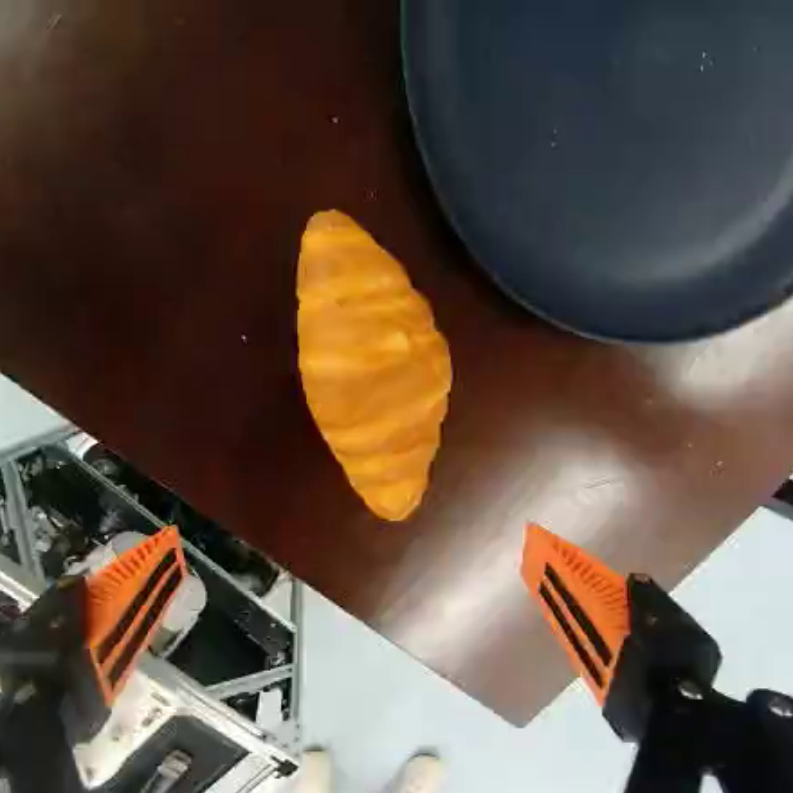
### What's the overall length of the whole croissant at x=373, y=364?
0.132 metres

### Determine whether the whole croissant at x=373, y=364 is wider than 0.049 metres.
yep

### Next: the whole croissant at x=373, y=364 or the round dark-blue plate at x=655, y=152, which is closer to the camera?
the whole croissant

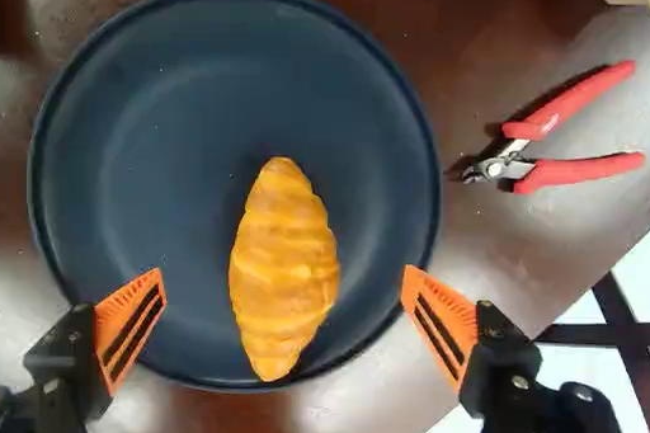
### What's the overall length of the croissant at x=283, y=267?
0.139 metres

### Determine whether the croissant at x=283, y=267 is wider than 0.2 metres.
nope

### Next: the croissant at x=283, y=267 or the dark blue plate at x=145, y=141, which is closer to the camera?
the croissant

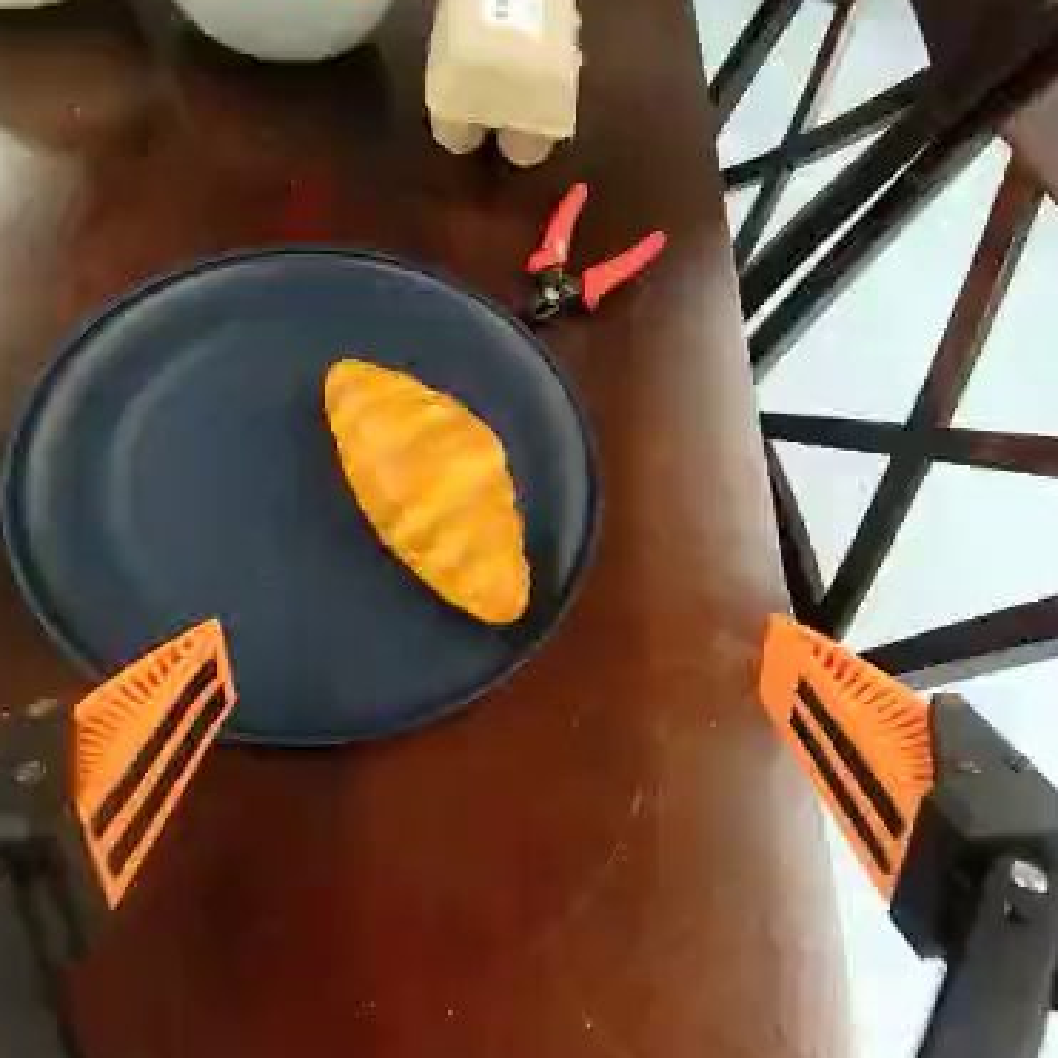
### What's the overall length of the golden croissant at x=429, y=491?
0.120 metres

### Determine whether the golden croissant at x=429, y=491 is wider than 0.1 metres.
nope

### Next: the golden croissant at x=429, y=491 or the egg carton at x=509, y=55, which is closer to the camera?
the golden croissant

